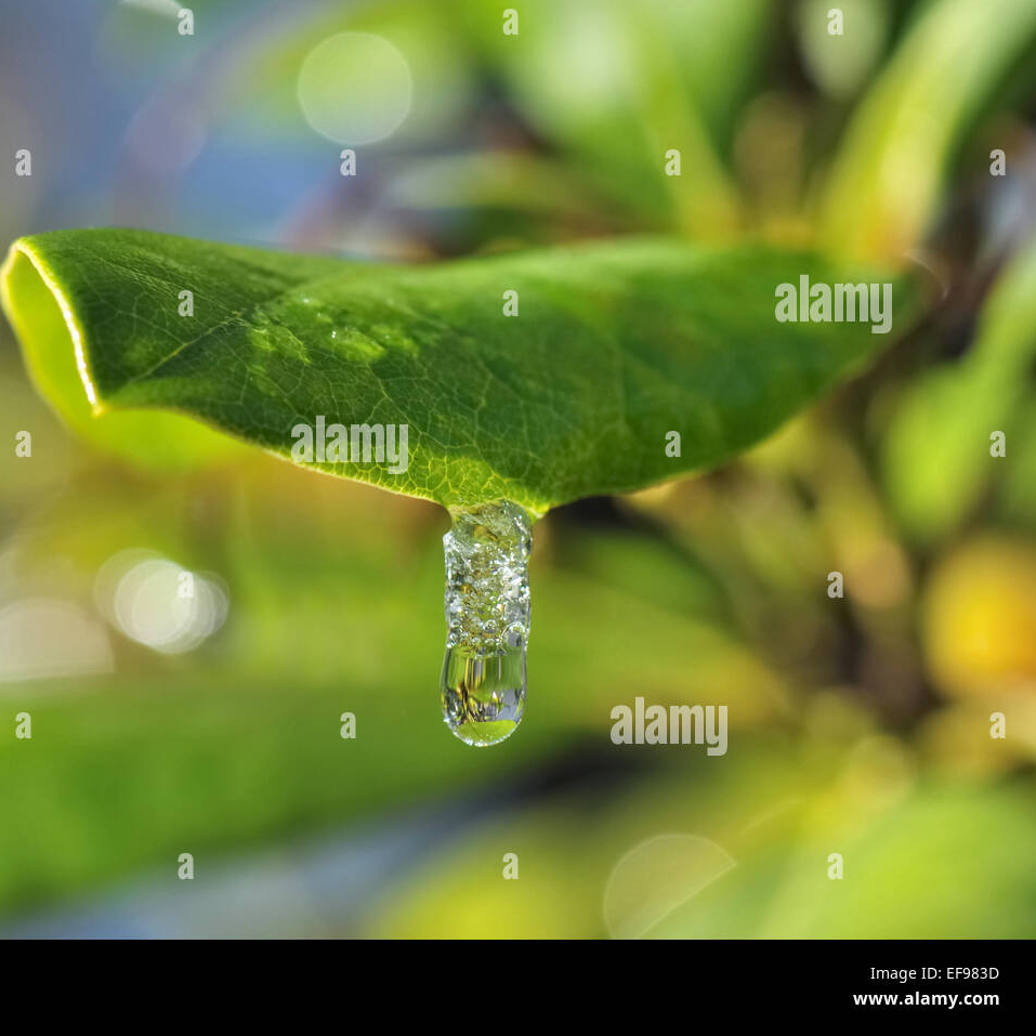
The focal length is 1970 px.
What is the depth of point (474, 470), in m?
0.129
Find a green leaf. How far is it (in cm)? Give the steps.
Location: (442, 356)
Endpoints: (12, 320), (884, 342)
Span in pixels = √((884 − 12)² + (342 − 320)²) = 872 px
Physical span ≈ 6.0 cm
Distance = focal length × physical span ÷ span in pixels = 1970 × 6.0 ÷ 872 = 13.6 cm
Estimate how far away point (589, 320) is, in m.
0.146
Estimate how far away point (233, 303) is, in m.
0.128
